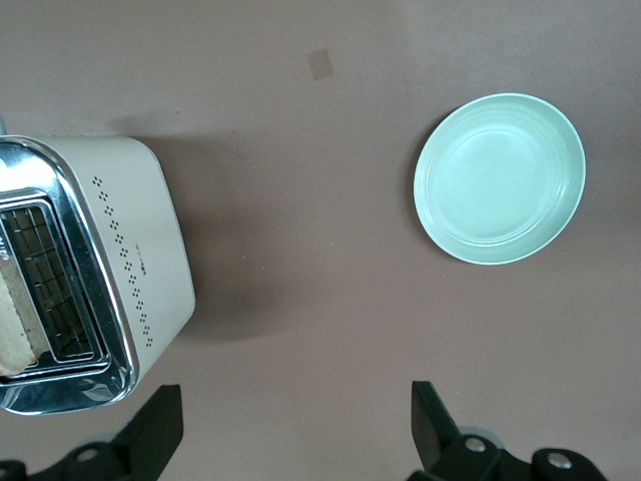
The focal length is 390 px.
Prompt: Measure the toaster at pixel x=96, y=286 to the pale mint-green plate at pixel x=499, y=177, straight line.
Response: Approximately 44.3 cm.

Prompt: Is the breadth of the pale mint-green plate at pixel x=499, y=177 smaller than 29 cm? Return a boolean.
Response: True

Prompt: the pale mint-green plate at pixel x=499, y=177 or the toaster at pixel x=96, y=286 nearer to camera
Response: The toaster.

